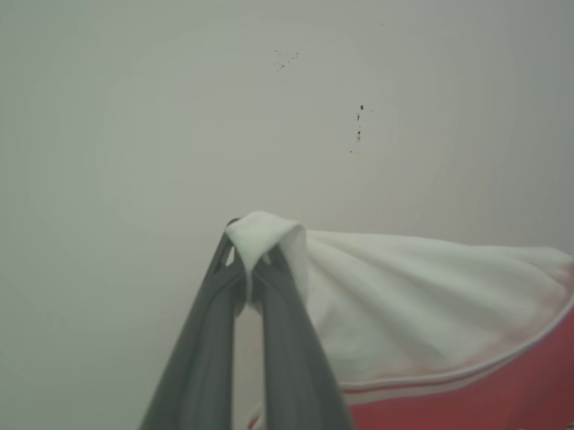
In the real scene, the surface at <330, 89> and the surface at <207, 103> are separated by 6.8 inches, point to point.
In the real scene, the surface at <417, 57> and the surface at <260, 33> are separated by 9.1 inches, point to point.
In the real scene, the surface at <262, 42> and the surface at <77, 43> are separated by 9.2 inches, point to point.
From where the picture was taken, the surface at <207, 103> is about 14.9 inches away.
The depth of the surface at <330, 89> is 16.3 inches.
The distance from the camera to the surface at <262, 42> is 15.0 inches.
